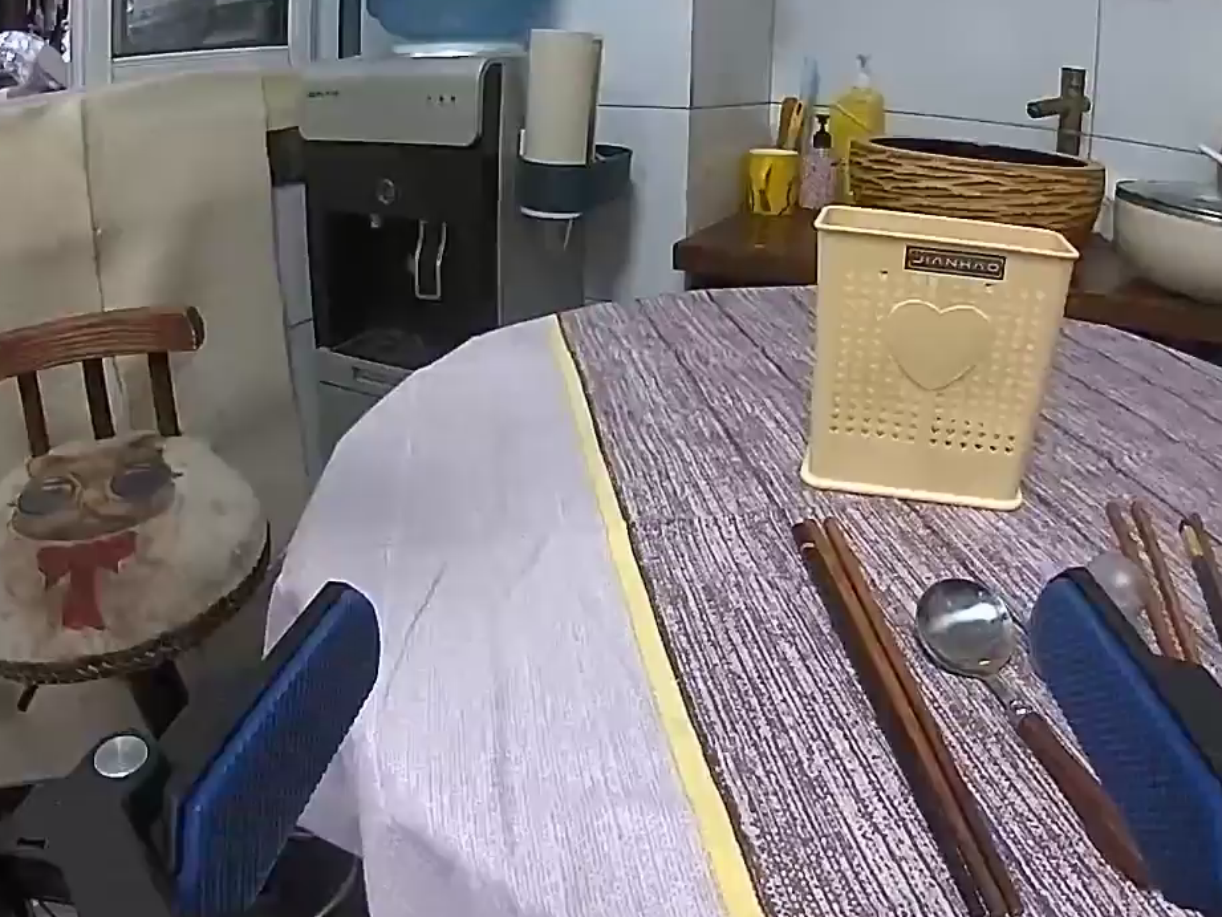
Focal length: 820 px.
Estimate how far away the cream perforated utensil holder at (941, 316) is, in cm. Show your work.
Actual size ≈ 12.9 cm
Opposite edges: (816, 344), (1047, 371)
Size in pixels = √((1047 - 816)² + (371 - 344)²) = 233 px
Distance = focal length · actual size / size in pixels = 820 · 12.9 / 233 = 45.4 cm
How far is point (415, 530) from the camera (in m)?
0.40
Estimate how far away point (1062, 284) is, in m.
0.40
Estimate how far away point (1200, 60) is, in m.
1.17
